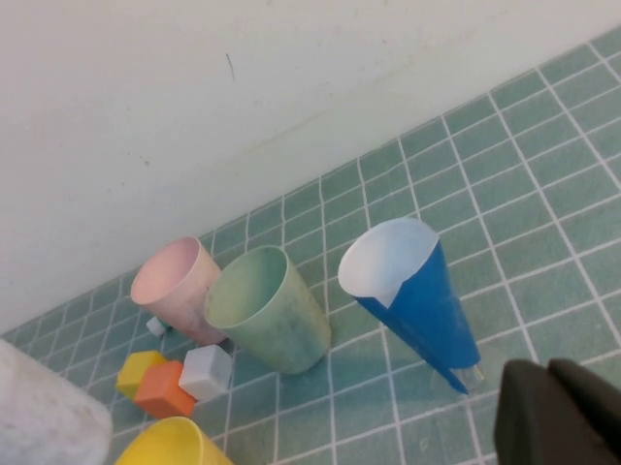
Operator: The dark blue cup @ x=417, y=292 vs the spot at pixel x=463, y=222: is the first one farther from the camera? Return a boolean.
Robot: false
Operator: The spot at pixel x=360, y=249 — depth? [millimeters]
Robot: about 346 mm
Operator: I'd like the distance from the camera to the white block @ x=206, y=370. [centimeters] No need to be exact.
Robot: about 50 cm
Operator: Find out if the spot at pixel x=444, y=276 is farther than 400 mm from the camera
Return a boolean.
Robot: false
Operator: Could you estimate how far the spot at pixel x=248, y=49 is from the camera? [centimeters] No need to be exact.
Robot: about 59 cm
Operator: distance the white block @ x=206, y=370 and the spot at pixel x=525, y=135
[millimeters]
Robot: about 354 mm
